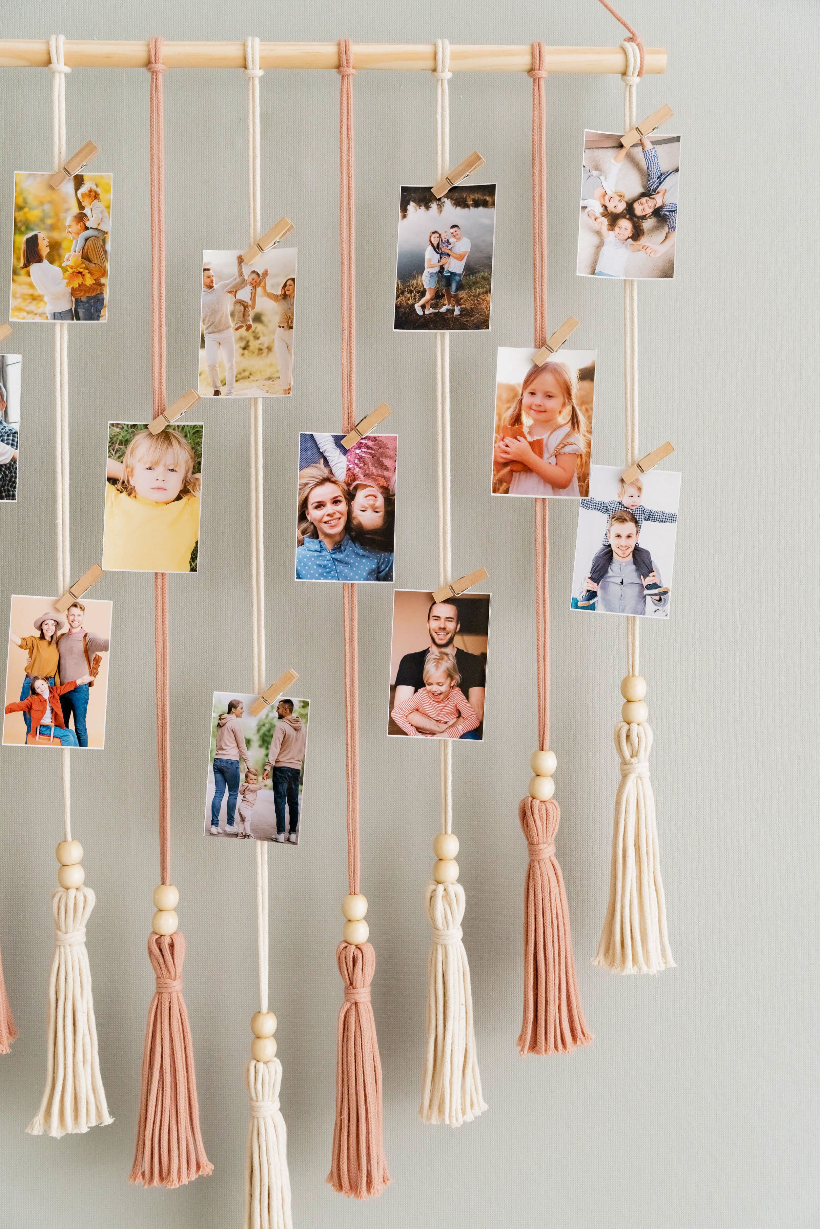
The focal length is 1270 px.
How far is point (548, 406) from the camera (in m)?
0.677
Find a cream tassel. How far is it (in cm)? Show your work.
Location: (70, 1026)
Opposite edges: (70, 1132), (73, 889)
Apparent size = √((73 − 70)² + (1132 − 889)²) = 243 px
True size ≈ 13.2 cm
Distance = focal length × true size / apparent size = 1270 × 13.2 / 243 = 69.0 cm
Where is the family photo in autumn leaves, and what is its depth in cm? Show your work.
Location: (60, 247)
Opposite edges: (55, 320), (65, 180)
Apparent size = √((65 − 55)² + (320 − 180)²) = 140 px
True size ≈ 7.5 cm
Distance = focal length × true size / apparent size = 1270 × 7.5 / 140 = 68.0 cm
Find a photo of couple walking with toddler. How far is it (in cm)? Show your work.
Location: (256, 768)
Opposite edges: (253, 838), (256, 697)
Apparent size = √((256 − 253)² + (838 − 697)²) = 141 px
True size ≈ 7.6 cm
Distance = focal length × true size / apparent size = 1270 × 7.6 / 141 = 68.5 cm
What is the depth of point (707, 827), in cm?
72.5
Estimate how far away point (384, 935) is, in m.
0.720
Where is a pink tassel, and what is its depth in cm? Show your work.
Location: (547, 943)
Opposite edges: (537, 800), (555, 1053)
Apparent size = √((555 − 537)² + (1053 − 800)²) = 254 px
True size ≈ 13.7 cm
Distance = focal length × true size / apparent size = 1270 × 13.7 / 254 = 68.5 cm
